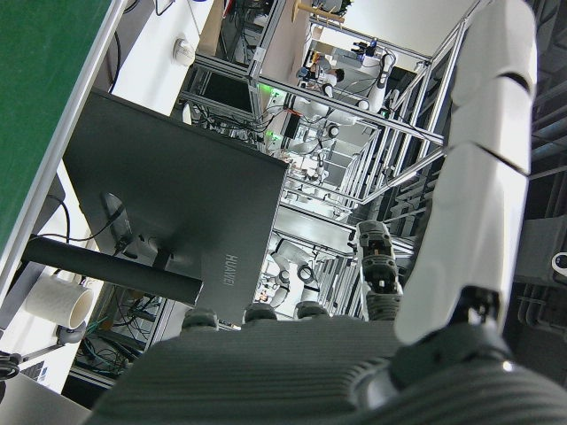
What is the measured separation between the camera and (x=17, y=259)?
0.253m

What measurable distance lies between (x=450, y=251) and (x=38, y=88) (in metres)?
0.236

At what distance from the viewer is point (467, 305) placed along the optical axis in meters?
0.074

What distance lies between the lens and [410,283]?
0.082m

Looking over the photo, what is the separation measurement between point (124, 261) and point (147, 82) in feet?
1.753

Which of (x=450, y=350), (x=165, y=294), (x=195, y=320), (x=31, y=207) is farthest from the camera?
(x=165, y=294)

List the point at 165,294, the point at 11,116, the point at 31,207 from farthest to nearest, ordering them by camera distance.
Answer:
1. the point at 165,294
2. the point at 31,207
3. the point at 11,116

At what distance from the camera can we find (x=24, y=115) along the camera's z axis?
222 mm

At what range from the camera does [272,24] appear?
225.5cm

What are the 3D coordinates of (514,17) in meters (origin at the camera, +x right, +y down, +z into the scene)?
(0.050, -0.043, 0.088)

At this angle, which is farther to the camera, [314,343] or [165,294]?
[165,294]

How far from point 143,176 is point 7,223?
0.321 meters

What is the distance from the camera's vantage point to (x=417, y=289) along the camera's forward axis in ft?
0.260

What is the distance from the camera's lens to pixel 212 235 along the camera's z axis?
0.606 metres

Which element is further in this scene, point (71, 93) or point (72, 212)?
point (72, 212)

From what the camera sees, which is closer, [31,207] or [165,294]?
[31,207]

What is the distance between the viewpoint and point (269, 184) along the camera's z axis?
1.607 feet

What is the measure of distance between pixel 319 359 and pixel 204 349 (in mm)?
25

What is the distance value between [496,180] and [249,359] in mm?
60

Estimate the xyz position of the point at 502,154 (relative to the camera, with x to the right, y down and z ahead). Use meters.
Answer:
(0.041, -0.011, 0.077)

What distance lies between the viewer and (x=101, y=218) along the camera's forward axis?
2.212 ft

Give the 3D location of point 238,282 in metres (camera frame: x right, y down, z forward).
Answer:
(-0.078, 0.112, 0.694)

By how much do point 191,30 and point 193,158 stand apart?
79.9cm
